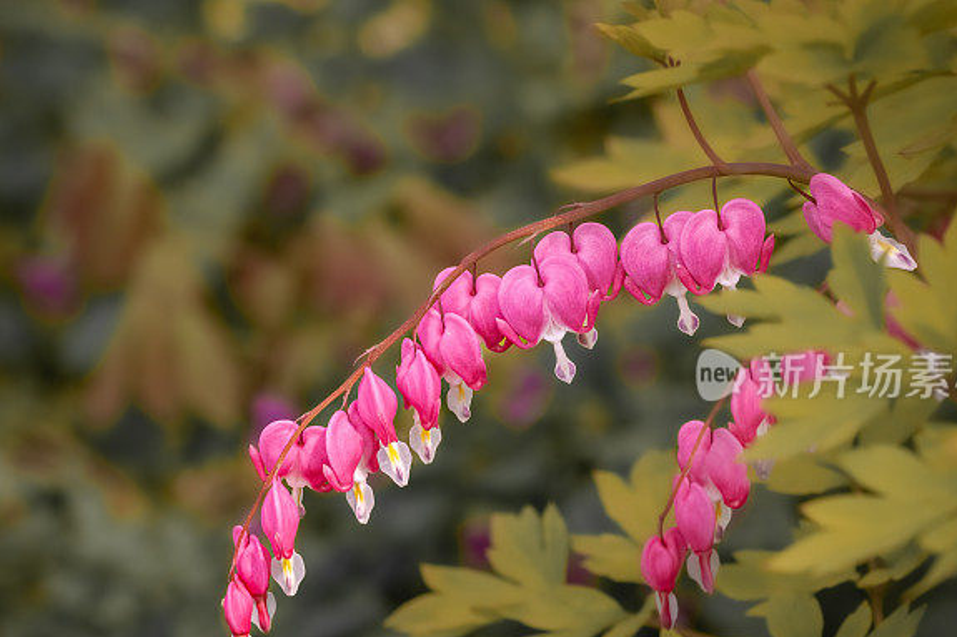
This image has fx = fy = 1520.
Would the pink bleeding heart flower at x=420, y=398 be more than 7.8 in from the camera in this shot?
Yes
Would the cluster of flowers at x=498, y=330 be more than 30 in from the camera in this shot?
No
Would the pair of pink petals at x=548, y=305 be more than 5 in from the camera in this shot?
Yes
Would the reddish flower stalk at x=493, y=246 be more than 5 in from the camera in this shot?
Yes
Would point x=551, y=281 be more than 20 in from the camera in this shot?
No
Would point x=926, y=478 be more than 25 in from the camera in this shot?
No
